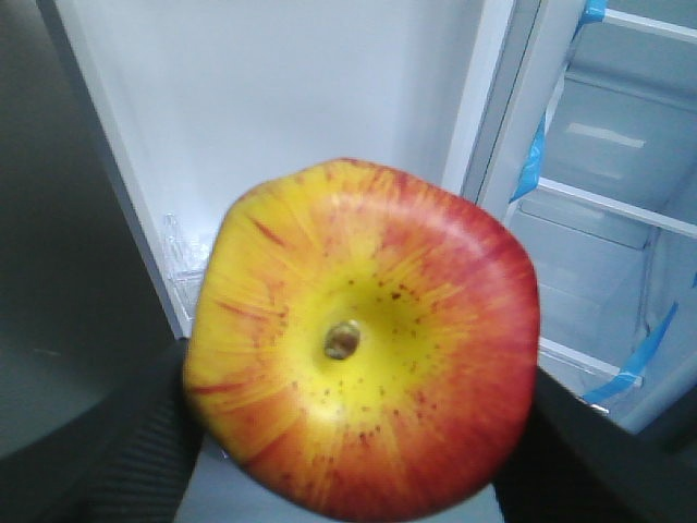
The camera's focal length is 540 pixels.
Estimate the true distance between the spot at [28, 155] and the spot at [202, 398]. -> Best guess: 166.2cm.
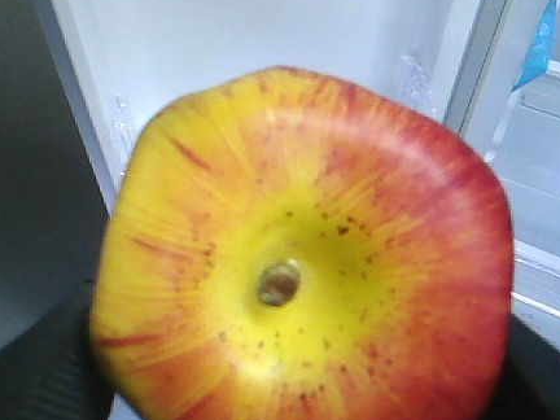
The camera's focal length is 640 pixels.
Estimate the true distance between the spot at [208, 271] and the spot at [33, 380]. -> Best guess: 2.6cm.
